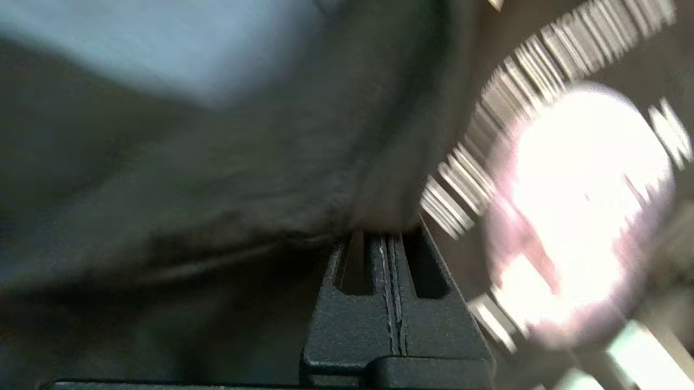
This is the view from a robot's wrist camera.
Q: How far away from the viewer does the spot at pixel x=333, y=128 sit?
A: 14.1 centimeters from the camera.
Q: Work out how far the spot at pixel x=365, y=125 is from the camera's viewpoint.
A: It's roughly 14.3 centimeters from the lens.
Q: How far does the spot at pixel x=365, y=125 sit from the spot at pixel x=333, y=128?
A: roughly 1.3 centimeters
